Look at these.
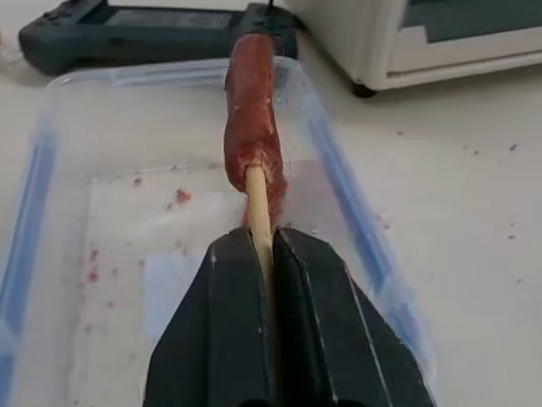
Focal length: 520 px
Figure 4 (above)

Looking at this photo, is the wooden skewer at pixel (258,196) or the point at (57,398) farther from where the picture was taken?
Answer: The point at (57,398).
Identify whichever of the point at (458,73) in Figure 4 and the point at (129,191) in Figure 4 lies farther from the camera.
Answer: The point at (458,73) in Figure 4.
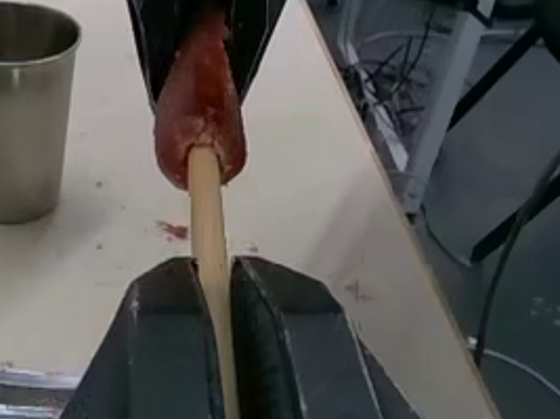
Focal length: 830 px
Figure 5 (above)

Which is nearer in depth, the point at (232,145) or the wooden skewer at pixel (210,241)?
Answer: The wooden skewer at pixel (210,241).
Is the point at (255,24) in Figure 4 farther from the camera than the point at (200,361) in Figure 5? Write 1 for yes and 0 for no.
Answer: 1
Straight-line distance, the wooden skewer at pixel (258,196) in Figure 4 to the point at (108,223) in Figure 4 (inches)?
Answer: 7.5 in.
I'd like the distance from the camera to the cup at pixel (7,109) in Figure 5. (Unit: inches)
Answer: 13.1 in.
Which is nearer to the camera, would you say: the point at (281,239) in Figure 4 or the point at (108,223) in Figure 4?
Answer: The point at (281,239) in Figure 4.
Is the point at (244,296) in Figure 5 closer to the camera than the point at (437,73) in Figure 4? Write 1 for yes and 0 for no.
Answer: 1
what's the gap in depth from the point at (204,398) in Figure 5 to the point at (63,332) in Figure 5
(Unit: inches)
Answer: 9.9 in.
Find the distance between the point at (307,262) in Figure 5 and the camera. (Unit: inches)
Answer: 15.1 in.
